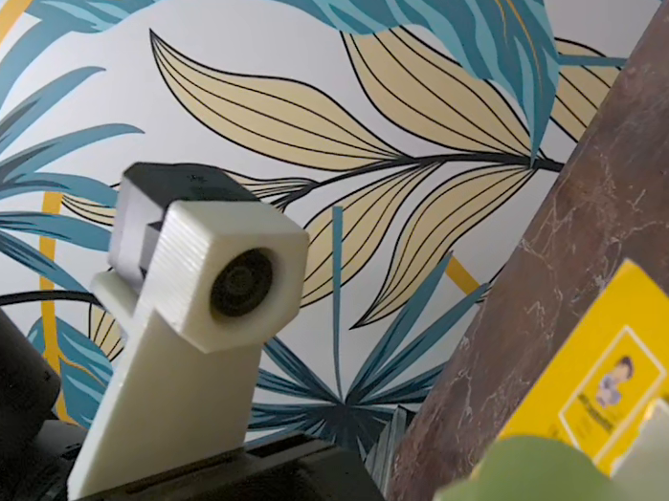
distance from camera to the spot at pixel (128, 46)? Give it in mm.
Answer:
Roughly 562 mm
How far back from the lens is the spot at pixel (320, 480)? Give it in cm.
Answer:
Roughly 19.1 cm
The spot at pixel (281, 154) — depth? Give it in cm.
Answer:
Roughly 57.3 cm
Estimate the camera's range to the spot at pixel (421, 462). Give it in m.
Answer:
Roughly 0.483 m
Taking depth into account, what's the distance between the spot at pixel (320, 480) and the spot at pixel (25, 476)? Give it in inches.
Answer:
Roughly 3.9 in
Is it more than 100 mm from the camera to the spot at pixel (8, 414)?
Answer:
Yes
